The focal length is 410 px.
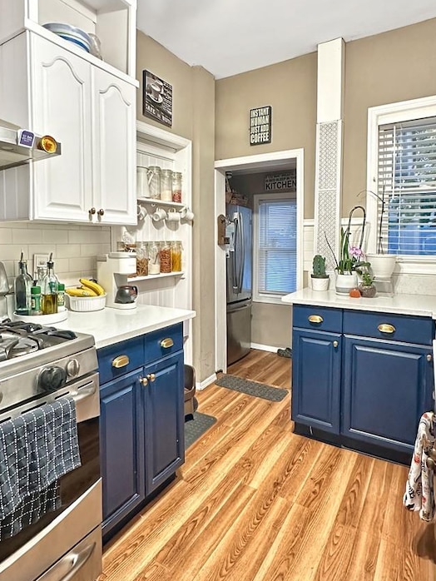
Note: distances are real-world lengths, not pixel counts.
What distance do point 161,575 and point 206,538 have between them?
28 cm

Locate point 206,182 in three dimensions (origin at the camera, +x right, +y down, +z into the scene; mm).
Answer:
(-103, -963, 3711)

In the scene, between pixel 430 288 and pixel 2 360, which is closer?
pixel 2 360

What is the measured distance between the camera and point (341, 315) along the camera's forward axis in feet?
8.45

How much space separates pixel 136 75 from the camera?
3009 mm

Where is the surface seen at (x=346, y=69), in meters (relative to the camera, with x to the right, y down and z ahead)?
(0.97, -1.67, 3.21)

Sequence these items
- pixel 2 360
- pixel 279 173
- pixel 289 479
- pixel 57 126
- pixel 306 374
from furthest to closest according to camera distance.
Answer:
1. pixel 279 173
2. pixel 306 374
3. pixel 289 479
4. pixel 57 126
5. pixel 2 360

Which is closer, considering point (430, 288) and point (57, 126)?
point (57, 126)

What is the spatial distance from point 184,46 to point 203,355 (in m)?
2.51

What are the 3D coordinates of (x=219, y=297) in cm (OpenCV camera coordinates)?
(1, 7, 395)

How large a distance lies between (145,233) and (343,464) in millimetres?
2150

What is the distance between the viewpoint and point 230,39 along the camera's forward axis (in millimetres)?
3144

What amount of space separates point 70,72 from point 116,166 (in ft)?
1.59

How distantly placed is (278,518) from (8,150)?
2075 millimetres

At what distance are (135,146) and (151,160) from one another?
926mm

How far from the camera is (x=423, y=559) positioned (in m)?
1.69

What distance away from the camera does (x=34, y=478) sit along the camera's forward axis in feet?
3.90

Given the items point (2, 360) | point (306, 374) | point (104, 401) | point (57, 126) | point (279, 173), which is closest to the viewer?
point (2, 360)

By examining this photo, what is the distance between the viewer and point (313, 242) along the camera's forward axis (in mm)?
3381

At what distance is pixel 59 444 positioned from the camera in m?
1.28

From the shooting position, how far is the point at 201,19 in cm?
286

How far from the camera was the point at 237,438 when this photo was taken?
2.77 m
